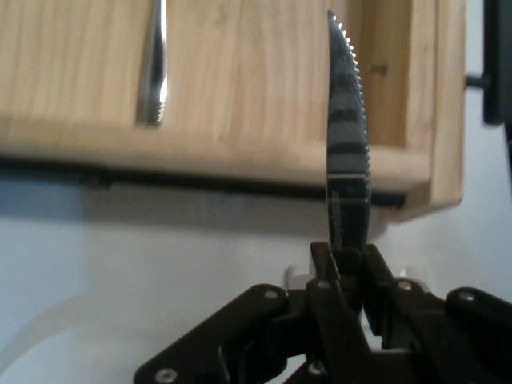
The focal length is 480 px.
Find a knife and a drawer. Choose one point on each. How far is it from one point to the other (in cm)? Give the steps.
Knife: pixel (346, 135), depth ≈ 16.8 cm
Drawer: pixel (239, 81), depth ≈ 37.7 cm
Difference across the image ≈ 8.0 cm
Depth difference = 37.7 − 16.8 = 20.9 cm
Straight-line distance = √(difference across the image² + depth difference²) = √(8.0² + 20.9²) = 22.4 cm
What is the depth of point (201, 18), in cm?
38.0
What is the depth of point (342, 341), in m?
0.10
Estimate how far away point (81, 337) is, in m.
0.32
